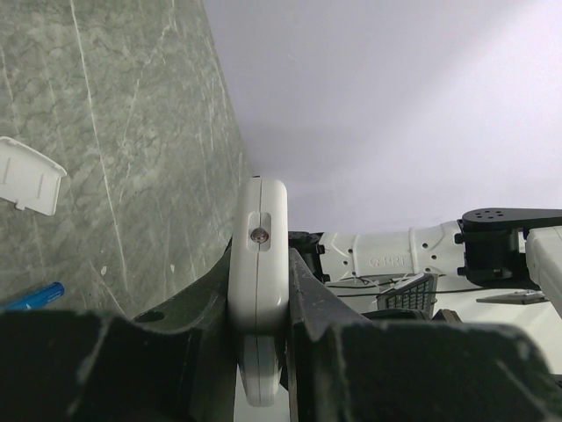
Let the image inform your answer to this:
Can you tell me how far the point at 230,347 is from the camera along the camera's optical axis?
4.25 inches

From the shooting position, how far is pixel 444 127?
753 millimetres

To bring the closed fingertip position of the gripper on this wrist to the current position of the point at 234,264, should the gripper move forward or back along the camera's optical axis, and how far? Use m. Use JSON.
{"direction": "back", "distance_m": 0.053}

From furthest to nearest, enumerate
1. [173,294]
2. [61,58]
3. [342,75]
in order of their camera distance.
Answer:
[342,75]
[173,294]
[61,58]

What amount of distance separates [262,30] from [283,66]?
78 millimetres

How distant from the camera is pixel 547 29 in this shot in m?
0.657

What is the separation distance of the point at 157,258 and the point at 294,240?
23.2 cm

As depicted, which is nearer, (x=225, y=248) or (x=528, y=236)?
(x=528, y=236)

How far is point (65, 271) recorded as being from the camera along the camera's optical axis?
23.8cm

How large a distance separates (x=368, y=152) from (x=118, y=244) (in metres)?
0.620

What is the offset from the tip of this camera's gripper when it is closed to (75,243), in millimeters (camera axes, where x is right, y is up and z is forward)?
(-144, -5, 102)

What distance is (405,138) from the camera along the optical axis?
767 millimetres

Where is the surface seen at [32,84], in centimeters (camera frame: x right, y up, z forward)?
(-17.2, 8.9, 23.5)

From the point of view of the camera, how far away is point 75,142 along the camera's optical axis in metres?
0.266

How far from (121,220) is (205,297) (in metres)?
0.248

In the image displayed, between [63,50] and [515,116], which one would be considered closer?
[63,50]

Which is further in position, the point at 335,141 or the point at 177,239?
the point at 335,141

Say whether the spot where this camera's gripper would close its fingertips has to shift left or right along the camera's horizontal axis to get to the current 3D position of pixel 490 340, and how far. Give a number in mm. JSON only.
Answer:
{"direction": "right", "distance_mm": 27}

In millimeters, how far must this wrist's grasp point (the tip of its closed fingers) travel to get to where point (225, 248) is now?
403

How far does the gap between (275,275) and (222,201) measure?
1.572 feet

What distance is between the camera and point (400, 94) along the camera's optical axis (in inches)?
28.36

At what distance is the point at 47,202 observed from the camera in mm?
231

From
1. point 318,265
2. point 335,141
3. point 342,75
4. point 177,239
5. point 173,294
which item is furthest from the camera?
point 335,141

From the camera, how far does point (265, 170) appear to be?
2.670 ft

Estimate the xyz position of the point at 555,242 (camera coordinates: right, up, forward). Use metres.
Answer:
(0.297, -0.031, 0.366)

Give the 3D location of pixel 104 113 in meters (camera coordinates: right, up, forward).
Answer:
(-0.158, 0.089, 0.306)

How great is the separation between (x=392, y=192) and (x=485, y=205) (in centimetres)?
23.5
